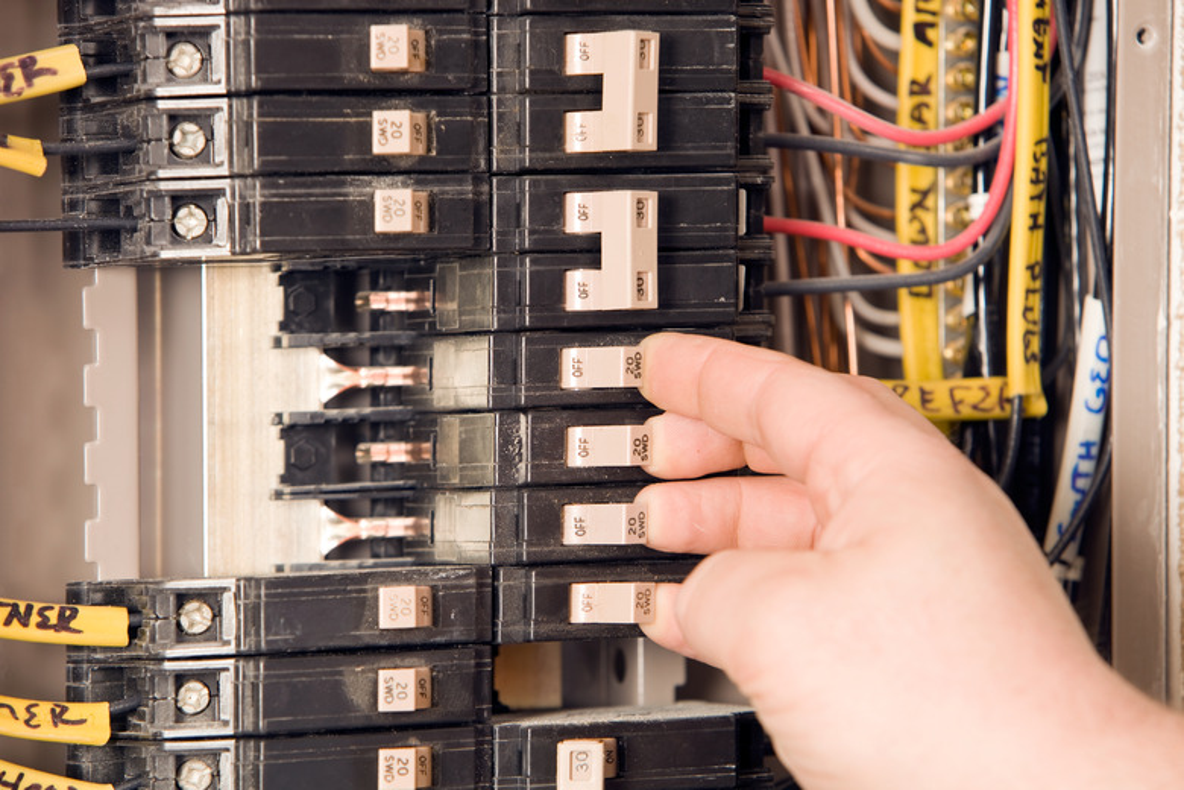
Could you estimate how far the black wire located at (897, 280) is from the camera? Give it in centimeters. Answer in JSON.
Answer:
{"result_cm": 50.0}
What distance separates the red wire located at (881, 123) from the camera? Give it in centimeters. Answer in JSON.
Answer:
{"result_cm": 49.6}
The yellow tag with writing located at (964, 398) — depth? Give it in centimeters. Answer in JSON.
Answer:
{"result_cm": 50.2}
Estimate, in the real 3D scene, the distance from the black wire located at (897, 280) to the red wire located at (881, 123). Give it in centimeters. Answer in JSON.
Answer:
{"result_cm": 4.6}
